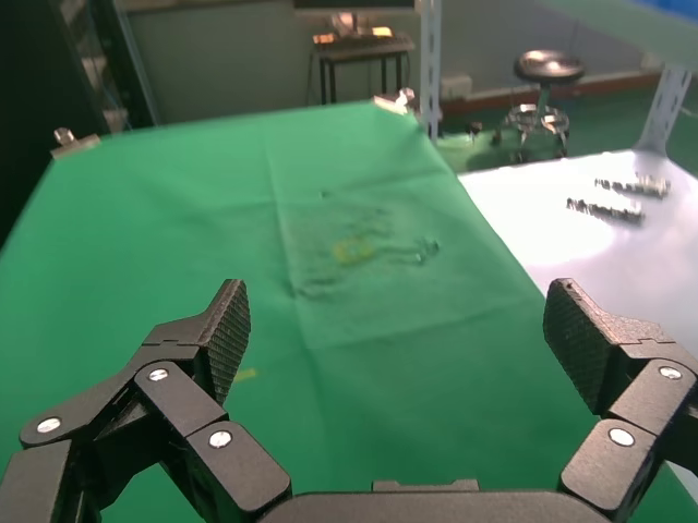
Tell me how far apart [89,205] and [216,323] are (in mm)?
632

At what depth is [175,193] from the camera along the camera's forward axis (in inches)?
26.63

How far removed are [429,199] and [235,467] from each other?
583mm

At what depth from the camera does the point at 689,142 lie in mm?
2351

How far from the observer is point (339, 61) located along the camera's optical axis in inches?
79.88

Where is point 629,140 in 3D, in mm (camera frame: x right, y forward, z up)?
(1542, 2529, 668)

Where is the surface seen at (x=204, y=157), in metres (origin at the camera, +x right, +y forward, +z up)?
(-0.223, 0.749, 0.161)

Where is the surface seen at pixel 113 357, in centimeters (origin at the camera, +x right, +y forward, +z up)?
(-22.3, 46.0, -9.2)

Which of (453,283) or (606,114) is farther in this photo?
(606,114)

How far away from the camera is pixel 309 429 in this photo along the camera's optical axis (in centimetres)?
38.9

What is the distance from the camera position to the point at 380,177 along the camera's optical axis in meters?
0.683

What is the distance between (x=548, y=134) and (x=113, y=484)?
104.63 inches

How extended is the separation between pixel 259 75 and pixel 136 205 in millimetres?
1929

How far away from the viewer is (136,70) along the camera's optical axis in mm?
2051

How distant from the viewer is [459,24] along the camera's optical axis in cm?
246.2

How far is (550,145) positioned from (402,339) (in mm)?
2279

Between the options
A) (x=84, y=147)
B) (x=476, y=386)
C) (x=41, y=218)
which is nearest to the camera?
(x=476, y=386)

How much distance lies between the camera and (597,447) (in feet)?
0.246

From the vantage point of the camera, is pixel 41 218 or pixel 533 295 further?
pixel 41 218

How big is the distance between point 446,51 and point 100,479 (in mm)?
2762

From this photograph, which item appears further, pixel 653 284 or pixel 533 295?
pixel 653 284

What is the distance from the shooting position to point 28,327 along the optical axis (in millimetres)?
494

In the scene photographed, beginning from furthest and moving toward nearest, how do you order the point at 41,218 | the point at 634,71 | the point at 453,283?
1. the point at 634,71
2. the point at 41,218
3. the point at 453,283
